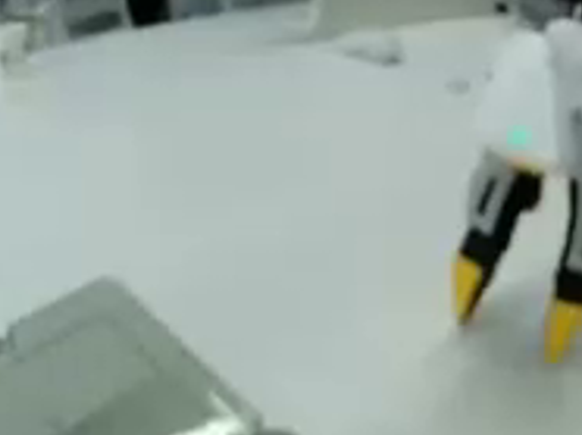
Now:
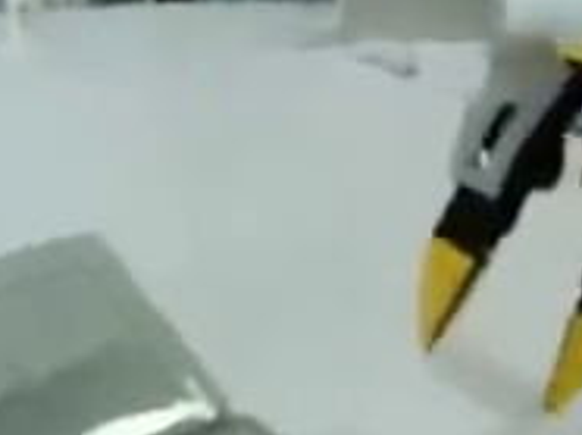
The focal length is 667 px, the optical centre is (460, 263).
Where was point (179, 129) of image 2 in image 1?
[176, 154]
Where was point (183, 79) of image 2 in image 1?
[172, 103]
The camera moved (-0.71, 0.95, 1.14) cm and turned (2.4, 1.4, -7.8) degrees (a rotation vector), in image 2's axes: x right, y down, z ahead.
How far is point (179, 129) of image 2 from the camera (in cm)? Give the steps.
In image 1: (176, 154)
Lens distortion: too large to triangulate
Estimated depth ≈ 61.7 cm
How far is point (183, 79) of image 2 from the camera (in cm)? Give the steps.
In image 1: (172, 103)
Lens distortion: too large to triangulate
Estimated depth ≈ 76.4 cm
